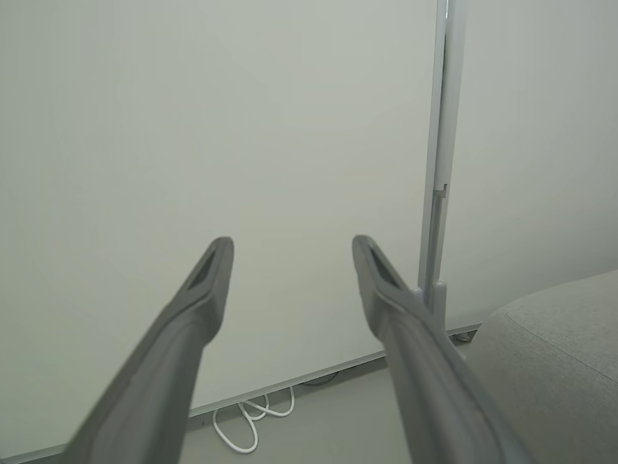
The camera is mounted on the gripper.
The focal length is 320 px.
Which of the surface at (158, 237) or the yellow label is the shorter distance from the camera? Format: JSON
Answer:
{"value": null}
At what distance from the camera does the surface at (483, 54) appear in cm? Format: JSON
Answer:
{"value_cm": 69.2}
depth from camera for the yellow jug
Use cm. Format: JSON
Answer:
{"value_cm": null}
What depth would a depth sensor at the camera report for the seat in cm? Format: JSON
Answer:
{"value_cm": 43.4}
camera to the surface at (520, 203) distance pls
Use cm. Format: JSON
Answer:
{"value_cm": 87.1}
